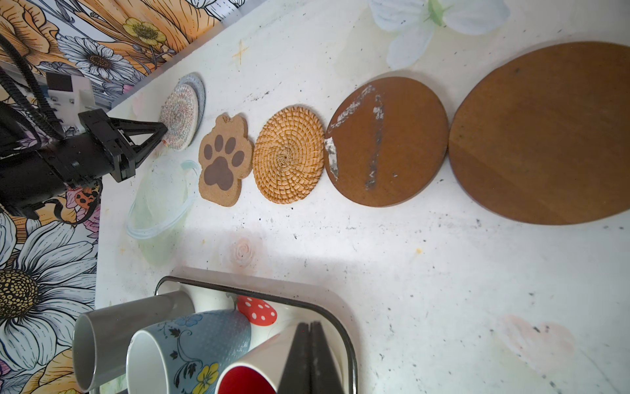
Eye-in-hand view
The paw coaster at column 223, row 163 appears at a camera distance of 31.6 cm.
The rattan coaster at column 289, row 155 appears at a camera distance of 25.8 cm.
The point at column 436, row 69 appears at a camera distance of 18.8 cm.
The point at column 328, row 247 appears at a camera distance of 23.1 cm.
